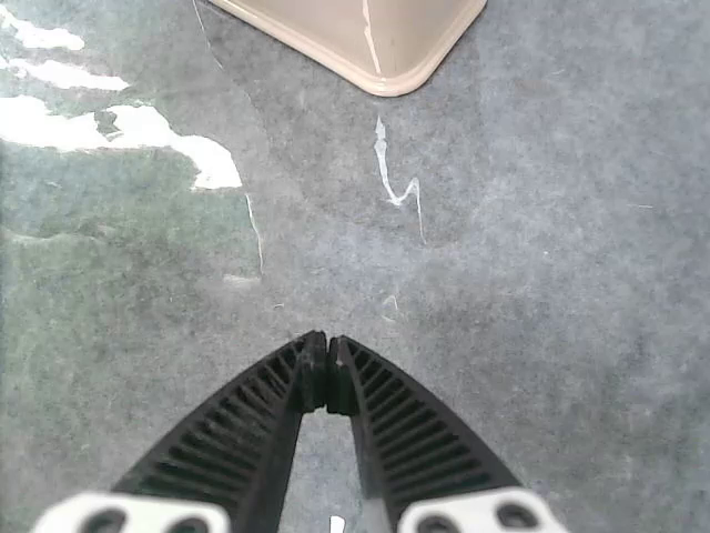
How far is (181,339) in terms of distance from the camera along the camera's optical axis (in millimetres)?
190

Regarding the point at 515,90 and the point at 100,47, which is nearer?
the point at 515,90

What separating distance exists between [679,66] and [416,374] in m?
0.155

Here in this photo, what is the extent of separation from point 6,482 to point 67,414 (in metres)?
0.033

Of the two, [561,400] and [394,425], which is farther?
[561,400]

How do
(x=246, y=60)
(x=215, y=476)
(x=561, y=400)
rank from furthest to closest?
(x=246, y=60)
(x=561, y=400)
(x=215, y=476)

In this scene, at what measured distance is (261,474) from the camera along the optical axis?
0.083 meters

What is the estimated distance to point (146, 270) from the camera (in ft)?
0.658

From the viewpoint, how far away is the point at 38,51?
243 millimetres

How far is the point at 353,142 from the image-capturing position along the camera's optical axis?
204 millimetres

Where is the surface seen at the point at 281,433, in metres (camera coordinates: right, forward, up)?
(-0.016, 0.096, -0.032)

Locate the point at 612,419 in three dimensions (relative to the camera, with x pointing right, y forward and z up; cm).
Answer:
(7.9, 16.1, -4.9)

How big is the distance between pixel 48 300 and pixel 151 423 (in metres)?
0.070

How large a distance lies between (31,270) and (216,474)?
17.3cm

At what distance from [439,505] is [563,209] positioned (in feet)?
0.451

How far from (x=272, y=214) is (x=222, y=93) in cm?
6.4

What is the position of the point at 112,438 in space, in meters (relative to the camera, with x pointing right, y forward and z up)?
(-0.092, 0.183, -0.062)

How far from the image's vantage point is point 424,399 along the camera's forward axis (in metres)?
0.102

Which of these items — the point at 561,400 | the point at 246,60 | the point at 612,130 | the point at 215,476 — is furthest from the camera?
the point at 246,60

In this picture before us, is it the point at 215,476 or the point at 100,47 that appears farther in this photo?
the point at 100,47

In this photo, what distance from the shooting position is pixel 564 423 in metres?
0.163

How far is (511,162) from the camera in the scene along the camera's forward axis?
0.628ft

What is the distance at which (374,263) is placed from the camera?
18.8 centimetres
